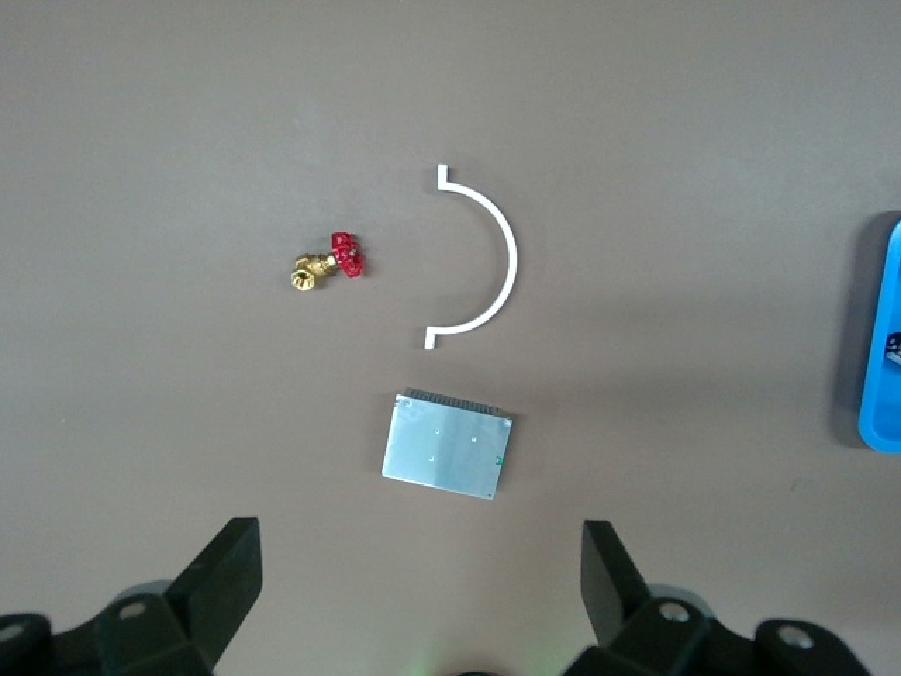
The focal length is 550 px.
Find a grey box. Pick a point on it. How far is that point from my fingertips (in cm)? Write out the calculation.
Where the fingertips would meet: at (420, 550), depth ≈ 16.4 cm
Grey box: at (445, 440), depth ≈ 60.6 cm
Ahead = object depth - fingertip depth = 60.6 - 16.4 = 44.2 cm
Right of the fingertips ≈ 0.0 cm
Down from the fingertips ≈ 4.4 cm
Total distance = √(ahead² + right² + down²) = √(44.2² + 0.0² + 4.4²) = 44.4 cm
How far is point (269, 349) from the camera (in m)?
0.636
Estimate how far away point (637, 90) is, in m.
0.566
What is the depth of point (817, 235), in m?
0.583
